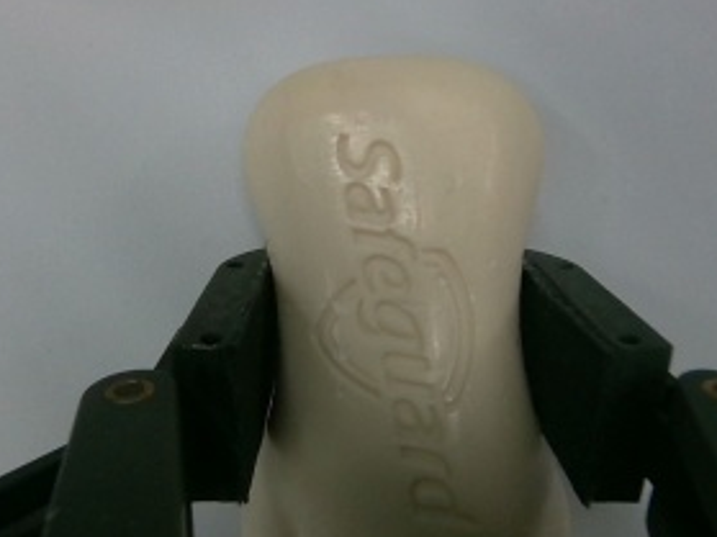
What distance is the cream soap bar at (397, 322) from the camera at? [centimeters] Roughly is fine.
Around 8 cm

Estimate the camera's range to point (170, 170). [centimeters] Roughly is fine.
Around 12 cm

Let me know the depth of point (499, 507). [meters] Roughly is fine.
Around 0.08 m

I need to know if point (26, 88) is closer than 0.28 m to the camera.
Yes

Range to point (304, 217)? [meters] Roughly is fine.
Around 0.08 m

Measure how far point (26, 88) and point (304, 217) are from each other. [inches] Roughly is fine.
Around 3 in

